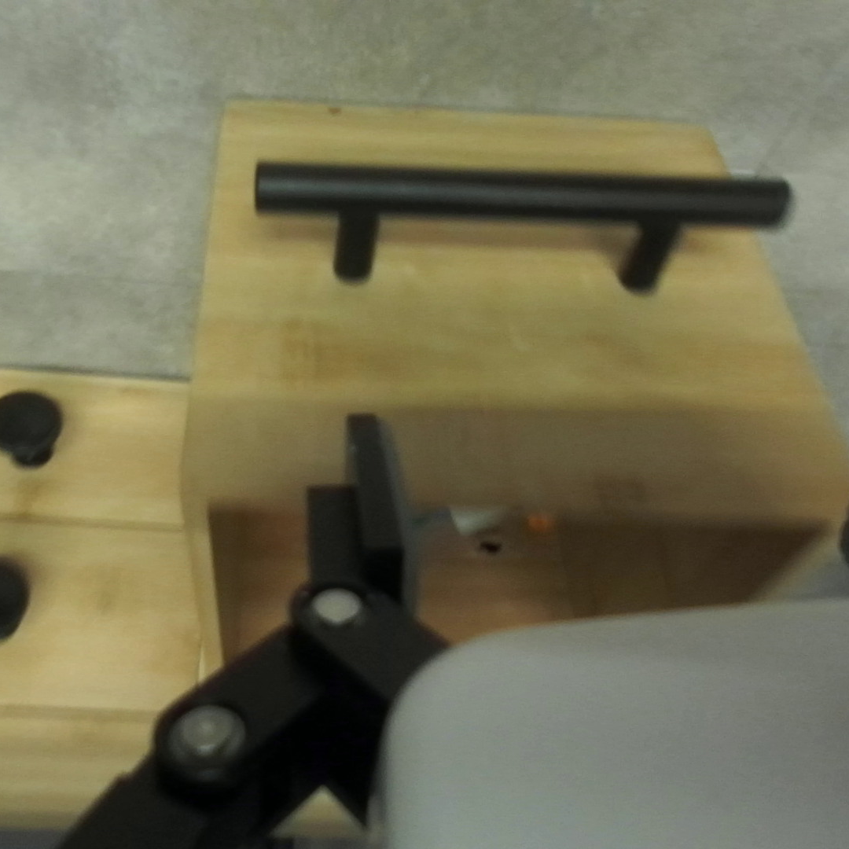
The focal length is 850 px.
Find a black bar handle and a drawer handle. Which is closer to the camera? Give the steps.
Black bar handle: at (358, 192), depth ≈ 21.2 cm
Drawer handle: at (22, 420), depth ≈ 35.0 cm
Comparison: 21.2 < 35.0
Answer: black bar handle
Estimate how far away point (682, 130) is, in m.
0.266
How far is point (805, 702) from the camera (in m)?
0.073
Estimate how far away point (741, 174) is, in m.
0.291
